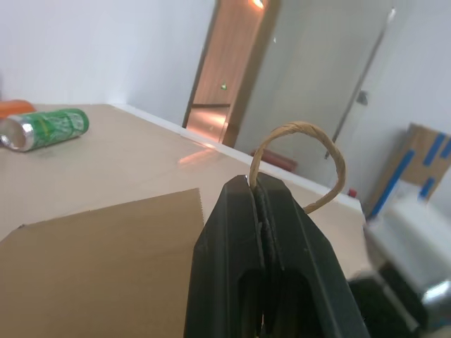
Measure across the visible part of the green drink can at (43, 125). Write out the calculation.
Real size ≈ 5.8 cm
Edges: (42, 112), (46, 146)
Apparent size = sqrt((46 - 42)^2 + (146 - 112)^2) = 34 px
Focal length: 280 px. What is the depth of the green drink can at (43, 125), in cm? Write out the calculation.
Distance = focal length * real size / apparent size = 280 * 5.8 / 34 = 47.8 cm
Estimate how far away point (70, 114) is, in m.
0.50
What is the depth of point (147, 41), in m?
0.90
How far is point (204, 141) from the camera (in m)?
0.81
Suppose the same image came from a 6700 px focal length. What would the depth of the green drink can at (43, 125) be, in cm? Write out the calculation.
Distance = focal length * real size / apparent size = 6700 * 5.8 / 34 = 1142.9 cm
